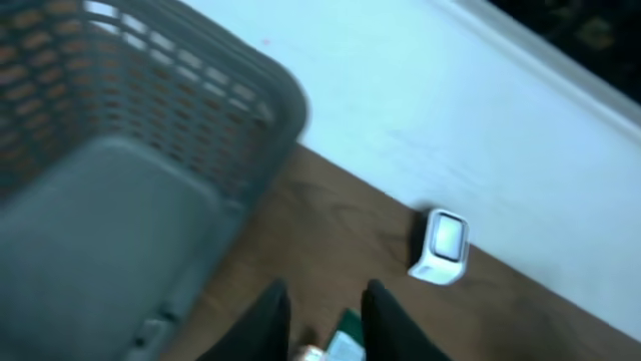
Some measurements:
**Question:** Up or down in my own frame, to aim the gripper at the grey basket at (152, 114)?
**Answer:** down

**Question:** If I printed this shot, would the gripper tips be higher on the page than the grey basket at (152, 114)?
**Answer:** no

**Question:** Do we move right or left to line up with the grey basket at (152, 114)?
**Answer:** left

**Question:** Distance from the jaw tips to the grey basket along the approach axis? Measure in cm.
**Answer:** 37.6 centimeters

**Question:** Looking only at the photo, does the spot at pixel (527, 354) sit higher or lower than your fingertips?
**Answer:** lower

